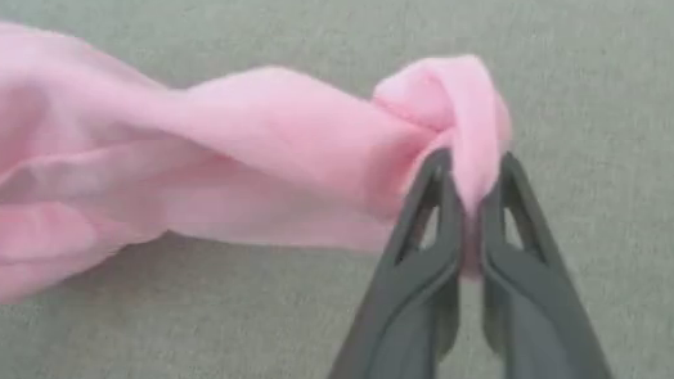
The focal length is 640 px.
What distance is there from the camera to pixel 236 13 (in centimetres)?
44.3

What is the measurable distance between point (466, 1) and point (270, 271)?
216 mm

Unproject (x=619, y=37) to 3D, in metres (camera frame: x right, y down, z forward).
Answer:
(0.171, -0.091, 0.360)

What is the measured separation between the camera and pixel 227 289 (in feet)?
1.054

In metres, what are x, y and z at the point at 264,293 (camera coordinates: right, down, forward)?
(-0.032, 0.047, 0.316)

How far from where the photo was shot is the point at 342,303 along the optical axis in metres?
0.303

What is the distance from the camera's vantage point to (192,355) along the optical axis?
1.022 feet

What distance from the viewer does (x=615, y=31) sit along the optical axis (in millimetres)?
364

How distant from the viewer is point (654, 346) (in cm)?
26.0

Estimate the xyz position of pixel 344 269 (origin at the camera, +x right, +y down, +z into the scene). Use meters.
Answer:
(0.004, 0.037, 0.312)

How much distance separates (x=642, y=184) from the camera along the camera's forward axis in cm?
29.9

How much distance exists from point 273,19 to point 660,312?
296 mm

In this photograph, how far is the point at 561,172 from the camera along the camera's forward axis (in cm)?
31.3

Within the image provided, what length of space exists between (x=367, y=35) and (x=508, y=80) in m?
0.099

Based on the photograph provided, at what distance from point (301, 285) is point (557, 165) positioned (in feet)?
0.452

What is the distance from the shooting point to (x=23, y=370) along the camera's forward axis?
13.06 inches
